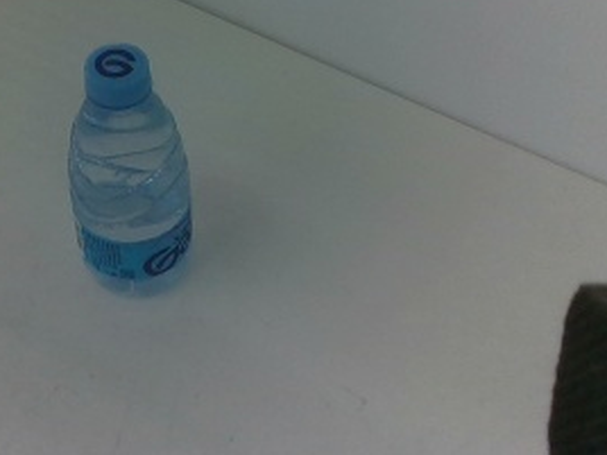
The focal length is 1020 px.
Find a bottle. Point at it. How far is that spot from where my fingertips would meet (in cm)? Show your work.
Where the fingertips would meet: at (236, 369), depth ~ 11.9 cm
Bottle: at (125, 155), depth ~ 51.0 cm
Forward = object depth - fingertip depth = 51.0 - 11.9 = 39.1 cm
Right of the fingertips ~ -3.1 cm
Down from the fingertips ~ -0.1 cm
Straight-line distance = sqrt(forward**2 + right**2 + down**2) = sqrt(39.1**2 + (-3.1)**2 + (-0.1)**2) = 39.2 cm
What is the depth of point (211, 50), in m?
0.733
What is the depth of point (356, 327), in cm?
57.4
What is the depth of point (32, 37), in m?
0.742
